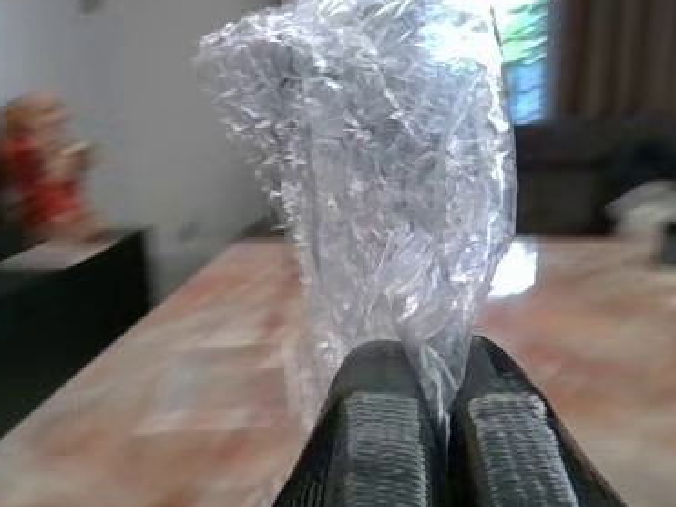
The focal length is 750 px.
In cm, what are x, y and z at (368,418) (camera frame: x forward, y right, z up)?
(6.7, 0.3, -1.5)

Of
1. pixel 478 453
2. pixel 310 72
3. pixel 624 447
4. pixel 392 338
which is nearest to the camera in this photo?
pixel 478 453

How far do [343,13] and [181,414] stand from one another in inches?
18.24

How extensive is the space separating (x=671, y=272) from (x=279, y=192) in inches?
37.34

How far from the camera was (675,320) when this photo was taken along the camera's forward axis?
2.537ft

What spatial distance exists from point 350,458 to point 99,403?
0.547 metres

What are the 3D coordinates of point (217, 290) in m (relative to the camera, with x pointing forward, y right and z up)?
(0.907, -0.147, -0.046)

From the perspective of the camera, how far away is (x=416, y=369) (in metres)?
0.084

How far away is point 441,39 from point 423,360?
0.052 meters

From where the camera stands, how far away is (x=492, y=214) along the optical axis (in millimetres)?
99

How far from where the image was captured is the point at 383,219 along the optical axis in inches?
4.25

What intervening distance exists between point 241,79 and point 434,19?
1.54 inches

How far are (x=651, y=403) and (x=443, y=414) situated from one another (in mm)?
524

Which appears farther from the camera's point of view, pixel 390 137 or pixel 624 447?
pixel 624 447

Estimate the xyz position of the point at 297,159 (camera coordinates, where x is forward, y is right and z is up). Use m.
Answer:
(0.122, -0.007, 0.015)

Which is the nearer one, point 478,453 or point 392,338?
point 478,453

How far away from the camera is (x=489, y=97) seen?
4.13 inches

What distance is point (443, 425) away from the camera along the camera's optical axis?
0.236 feet

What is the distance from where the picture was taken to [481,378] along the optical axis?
7.6 centimetres

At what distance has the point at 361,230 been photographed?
110 millimetres

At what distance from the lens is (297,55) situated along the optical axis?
0.124 metres

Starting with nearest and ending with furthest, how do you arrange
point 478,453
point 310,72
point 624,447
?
1. point 478,453
2. point 310,72
3. point 624,447

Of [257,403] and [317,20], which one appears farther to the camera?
[257,403]
